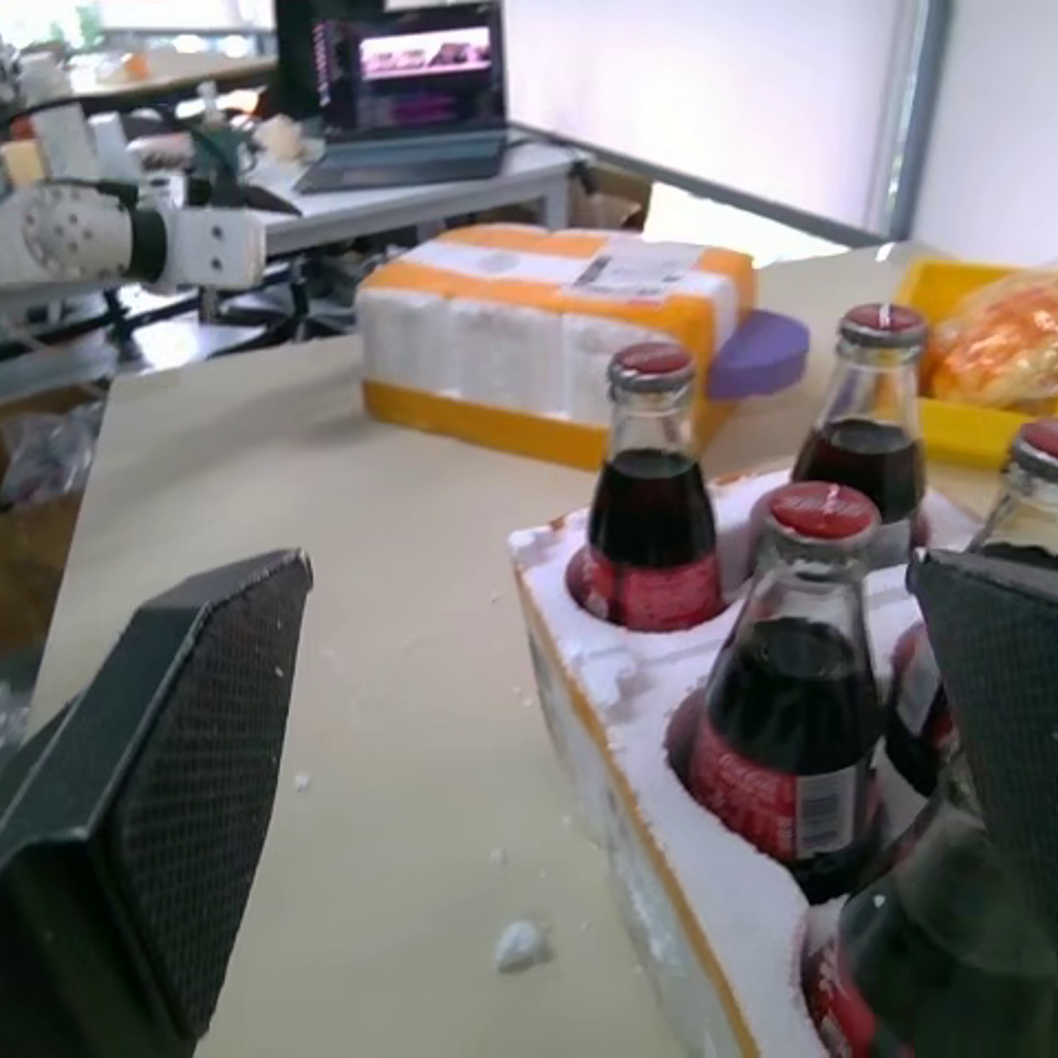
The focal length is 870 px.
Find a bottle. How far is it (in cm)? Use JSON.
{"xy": [860, 446], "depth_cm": 31.8}
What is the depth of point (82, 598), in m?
0.511
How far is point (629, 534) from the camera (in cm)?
30.1
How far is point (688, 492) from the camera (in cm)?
30.2
